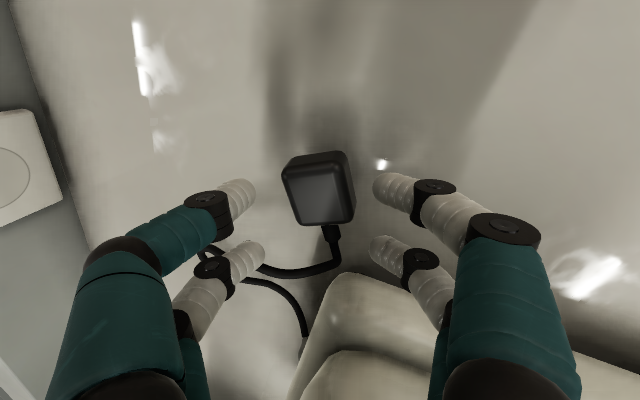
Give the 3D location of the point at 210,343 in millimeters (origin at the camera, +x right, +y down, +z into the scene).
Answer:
(-142, 186, 336)

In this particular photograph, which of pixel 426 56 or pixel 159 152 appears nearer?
pixel 426 56

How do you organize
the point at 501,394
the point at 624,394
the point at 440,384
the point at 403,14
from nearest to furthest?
the point at 501,394
the point at 440,384
the point at 403,14
the point at 624,394

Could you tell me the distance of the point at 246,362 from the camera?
33.7cm

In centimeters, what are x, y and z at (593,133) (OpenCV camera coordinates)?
(13.9, -3.4, 13.2)

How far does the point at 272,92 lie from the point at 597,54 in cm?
16.2

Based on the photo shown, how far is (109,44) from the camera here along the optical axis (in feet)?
0.565

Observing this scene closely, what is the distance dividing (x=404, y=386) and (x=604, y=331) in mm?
163

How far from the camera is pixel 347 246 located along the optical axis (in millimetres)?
205

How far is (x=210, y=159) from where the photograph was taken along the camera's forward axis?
19.7 centimetres

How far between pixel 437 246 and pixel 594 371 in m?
0.120

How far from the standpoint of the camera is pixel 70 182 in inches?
9.83

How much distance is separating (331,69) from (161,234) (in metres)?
0.121

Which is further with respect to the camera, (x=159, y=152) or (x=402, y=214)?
(x=159, y=152)

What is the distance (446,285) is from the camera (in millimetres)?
105

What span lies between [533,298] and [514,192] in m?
0.130

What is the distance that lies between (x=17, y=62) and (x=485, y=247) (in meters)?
0.310

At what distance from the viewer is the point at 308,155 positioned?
14.6 centimetres

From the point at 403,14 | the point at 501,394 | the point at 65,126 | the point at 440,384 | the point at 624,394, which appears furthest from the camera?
the point at 65,126

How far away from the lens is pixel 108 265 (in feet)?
0.209

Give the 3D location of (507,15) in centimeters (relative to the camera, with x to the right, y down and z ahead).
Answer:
(8.6, -8.5, 11.9)

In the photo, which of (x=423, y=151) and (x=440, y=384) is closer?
(x=440, y=384)

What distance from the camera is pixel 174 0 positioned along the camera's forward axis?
0.150m
